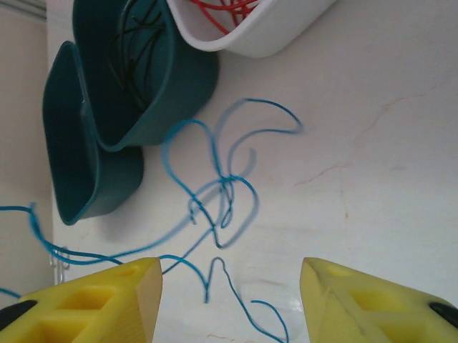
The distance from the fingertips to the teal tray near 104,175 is 26.6 centimetres.
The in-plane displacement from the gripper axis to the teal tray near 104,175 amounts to 14.3 centimetres to the left and 7.4 centimetres down.
